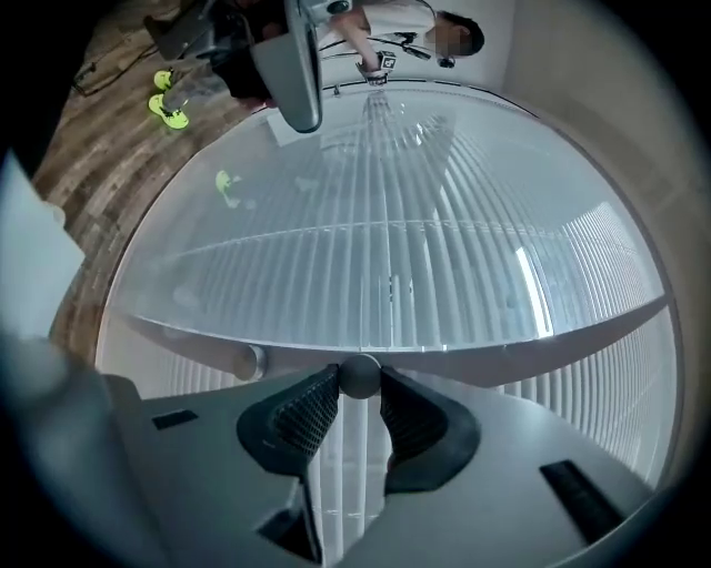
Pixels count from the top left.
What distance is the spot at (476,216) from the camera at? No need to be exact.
around 0.19 m

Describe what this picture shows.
A fisheye view from a gripper shows its two dark fingers at a round grey knob on a large white, glossy, ribbed object, with a person and other equipment near the top.

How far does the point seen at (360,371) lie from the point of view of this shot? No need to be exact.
around 0.11 m

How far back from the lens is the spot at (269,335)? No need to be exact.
around 0.16 m

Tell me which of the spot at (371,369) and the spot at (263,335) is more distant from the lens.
the spot at (263,335)

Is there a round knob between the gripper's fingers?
Yes, a grey one.

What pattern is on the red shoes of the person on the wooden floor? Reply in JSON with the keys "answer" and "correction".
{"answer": null, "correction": "The shoes are bright yellow-green, not red."}

